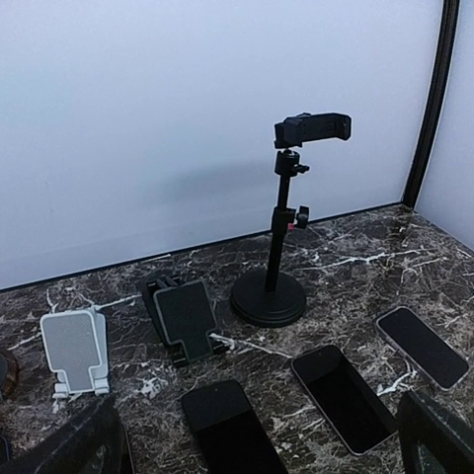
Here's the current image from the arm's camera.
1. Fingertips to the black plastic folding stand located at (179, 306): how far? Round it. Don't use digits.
thirty-two centimetres
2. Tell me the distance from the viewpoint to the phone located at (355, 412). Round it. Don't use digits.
thirty-four centimetres
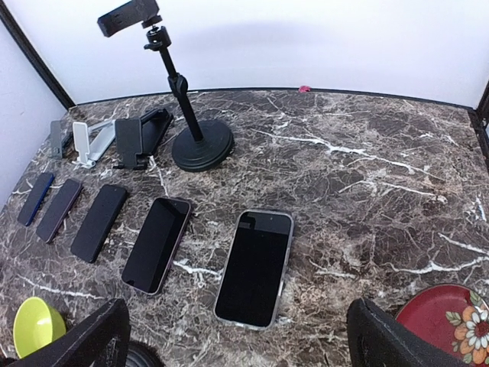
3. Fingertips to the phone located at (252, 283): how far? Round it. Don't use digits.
twenty-one centimetres
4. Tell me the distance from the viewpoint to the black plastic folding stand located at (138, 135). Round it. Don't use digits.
forty-four centimetres
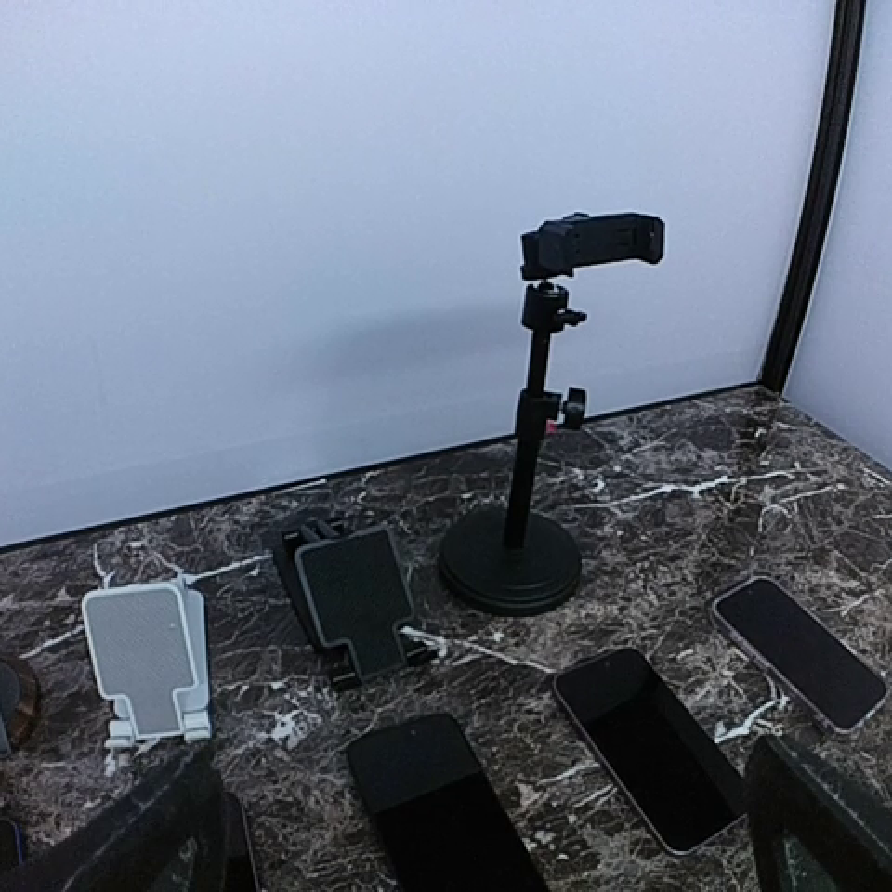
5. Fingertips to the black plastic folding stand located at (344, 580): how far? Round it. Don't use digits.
thirty-two centimetres
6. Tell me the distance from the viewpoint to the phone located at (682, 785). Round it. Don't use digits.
thirty-three centimetres
